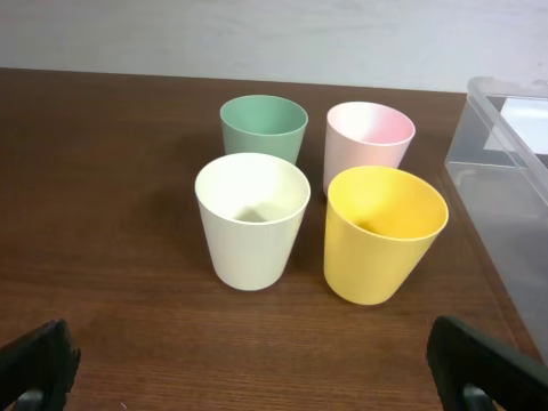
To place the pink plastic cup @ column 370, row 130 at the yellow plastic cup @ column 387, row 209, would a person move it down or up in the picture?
Down.
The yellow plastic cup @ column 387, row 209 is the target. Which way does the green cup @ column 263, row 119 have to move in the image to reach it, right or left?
Right.
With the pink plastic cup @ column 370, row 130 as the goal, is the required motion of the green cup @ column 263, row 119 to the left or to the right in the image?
Right.
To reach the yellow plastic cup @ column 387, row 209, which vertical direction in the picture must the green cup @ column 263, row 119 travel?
Down.
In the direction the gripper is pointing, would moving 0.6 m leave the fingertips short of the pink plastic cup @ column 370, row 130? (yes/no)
No.
